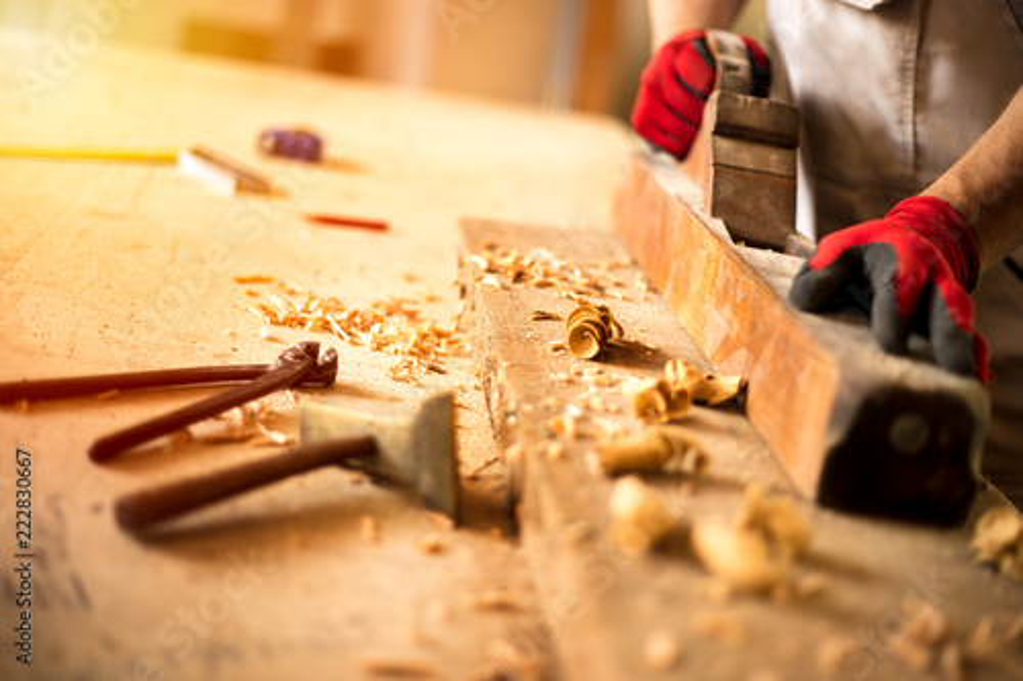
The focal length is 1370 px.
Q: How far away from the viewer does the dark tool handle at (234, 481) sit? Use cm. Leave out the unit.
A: 89.0
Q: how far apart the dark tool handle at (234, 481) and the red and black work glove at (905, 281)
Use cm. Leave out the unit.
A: 47.5
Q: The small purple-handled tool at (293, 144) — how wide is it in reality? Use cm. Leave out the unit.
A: 4.1
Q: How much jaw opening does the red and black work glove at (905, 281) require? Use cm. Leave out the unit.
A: 10.8
